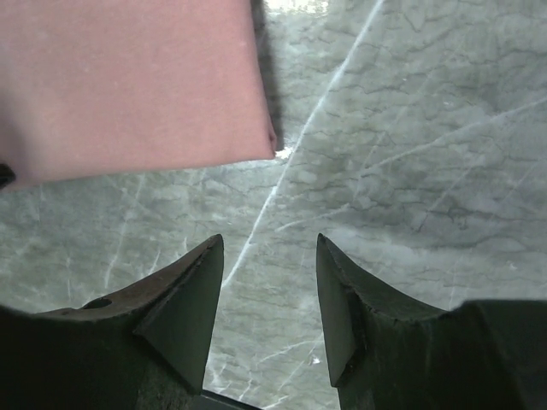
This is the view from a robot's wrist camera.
The gripper needs to line up with the wrinkled pink cloth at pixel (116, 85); what side-to-side move does that take? Tell me briefly.
Answer:
About 82mm to the left, I think.
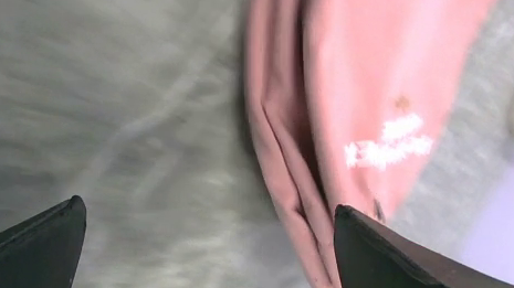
The gripper needs to line up with the wrinkled pink cloth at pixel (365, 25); what side-to-side move does that take? Tell me briefly.
Answer:
About 77mm to the right, I think.
